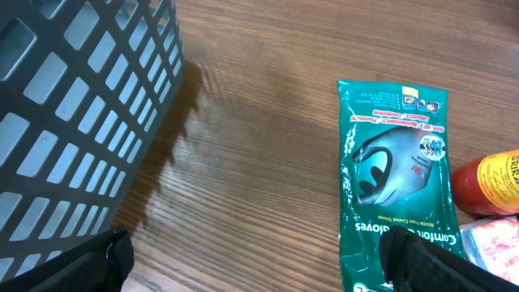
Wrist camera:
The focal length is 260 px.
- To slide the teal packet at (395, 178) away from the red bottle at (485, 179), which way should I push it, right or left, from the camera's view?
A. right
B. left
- B. left
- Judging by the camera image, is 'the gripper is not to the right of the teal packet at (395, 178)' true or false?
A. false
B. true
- B. true
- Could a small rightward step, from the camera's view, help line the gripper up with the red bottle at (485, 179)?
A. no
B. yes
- B. yes
